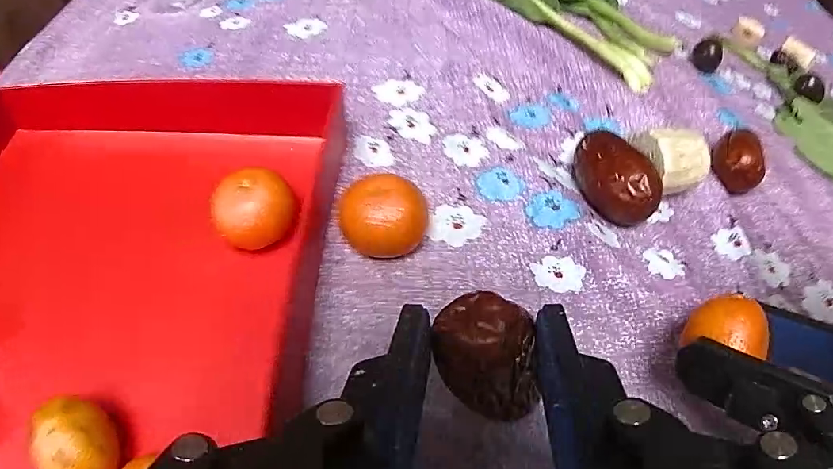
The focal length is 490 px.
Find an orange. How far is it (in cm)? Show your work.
Position in the image: (381, 213)
Opposite edges: (337, 216), (427, 216)
Size in the image = 427 - 337 = 90 px
Actual size: about 3.3 cm
Depth = focal length * actual size / size in the image = 490 * 3.3 / 90 = 18.0 cm
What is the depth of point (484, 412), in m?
0.129
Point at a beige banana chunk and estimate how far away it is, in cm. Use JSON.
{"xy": [681, 152], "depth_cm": 21.0}
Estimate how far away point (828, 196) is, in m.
0.253
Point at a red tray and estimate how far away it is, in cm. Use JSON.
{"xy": [69, 198], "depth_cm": 17.4}
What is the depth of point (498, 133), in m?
0.241
